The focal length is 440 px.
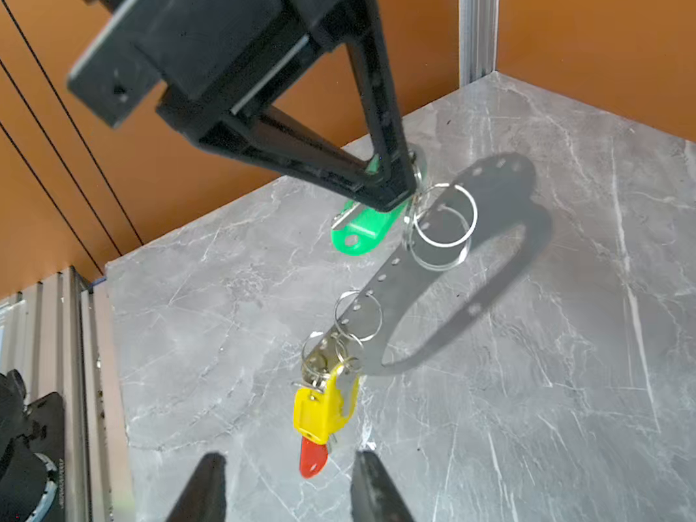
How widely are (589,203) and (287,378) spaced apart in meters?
0.38

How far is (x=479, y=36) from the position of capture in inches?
29.00

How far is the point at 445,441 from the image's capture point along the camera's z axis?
0.38m

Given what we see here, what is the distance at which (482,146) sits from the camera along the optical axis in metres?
0.63

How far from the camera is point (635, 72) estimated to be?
0.59 meters

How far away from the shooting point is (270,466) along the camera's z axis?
377 mm

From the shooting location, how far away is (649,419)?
1.216ft

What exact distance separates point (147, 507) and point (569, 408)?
350 mm

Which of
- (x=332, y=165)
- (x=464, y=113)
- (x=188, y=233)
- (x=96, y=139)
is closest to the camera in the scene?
(x=332, y=165)

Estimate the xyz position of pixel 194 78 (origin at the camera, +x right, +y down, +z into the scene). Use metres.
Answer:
(-0.033, -0.036, 0.087)

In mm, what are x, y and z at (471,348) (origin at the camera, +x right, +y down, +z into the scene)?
(107, 72, 428)

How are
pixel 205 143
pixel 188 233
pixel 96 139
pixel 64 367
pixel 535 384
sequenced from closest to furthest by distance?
pixel 205 143 → pixel 535 384 → pixel 64 367 → pixel 96 139 → pixel 188 233

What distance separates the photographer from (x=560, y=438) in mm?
369

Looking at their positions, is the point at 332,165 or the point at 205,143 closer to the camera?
the point at 205,143

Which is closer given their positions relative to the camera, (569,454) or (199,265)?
(569,454)

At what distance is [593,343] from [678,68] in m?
0.34

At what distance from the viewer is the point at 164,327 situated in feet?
1.62

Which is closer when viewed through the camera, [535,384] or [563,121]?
[535,384]

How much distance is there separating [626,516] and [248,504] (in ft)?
0.86

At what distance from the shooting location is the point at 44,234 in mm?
554

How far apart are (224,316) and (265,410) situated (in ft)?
0.41

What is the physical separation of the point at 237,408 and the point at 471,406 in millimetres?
207

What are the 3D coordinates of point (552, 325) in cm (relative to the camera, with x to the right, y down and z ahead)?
(17.9, 5.1, 43.2)
